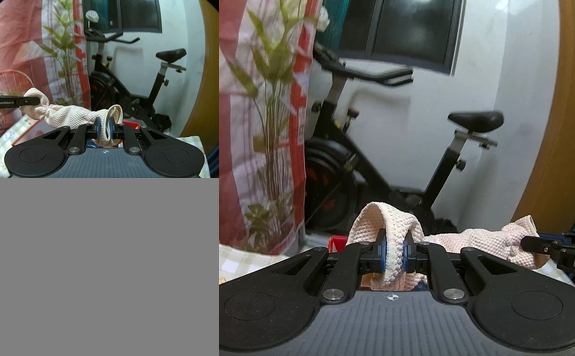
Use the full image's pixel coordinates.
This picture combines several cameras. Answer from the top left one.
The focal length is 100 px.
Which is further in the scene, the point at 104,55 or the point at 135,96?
the point at 104,55

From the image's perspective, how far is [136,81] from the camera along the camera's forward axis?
111.0 centimetres

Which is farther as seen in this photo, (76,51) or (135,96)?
(135,96)

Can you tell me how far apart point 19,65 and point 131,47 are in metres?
1.036

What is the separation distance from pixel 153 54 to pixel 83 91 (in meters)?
0.796

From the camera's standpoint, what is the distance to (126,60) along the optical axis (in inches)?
42.64

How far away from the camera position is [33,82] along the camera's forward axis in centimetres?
55.0

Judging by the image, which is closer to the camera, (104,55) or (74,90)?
(74,90)

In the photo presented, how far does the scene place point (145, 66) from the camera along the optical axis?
994 millimetres

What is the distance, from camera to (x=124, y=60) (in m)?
1.104

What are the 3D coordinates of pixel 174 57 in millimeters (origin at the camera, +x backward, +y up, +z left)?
(-509, 247, -451)

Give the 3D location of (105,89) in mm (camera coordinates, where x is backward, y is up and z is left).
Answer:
(-1012, 55, -10)

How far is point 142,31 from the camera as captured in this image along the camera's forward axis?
2.876 ft

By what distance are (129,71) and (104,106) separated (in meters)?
0.479

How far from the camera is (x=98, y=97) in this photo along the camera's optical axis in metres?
1.109

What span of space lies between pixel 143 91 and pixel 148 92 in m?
0.061

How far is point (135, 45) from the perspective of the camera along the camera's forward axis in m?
0.960

